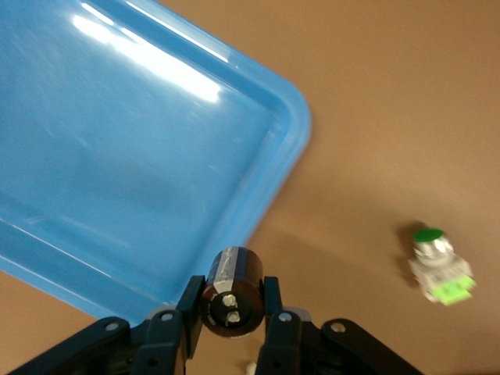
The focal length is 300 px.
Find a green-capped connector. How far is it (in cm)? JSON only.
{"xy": [439, 266], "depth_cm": 26.5}
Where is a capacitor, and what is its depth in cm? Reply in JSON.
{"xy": [232, 291], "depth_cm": 13.7}
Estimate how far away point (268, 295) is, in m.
0.14
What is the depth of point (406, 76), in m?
0.26
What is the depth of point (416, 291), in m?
0.30
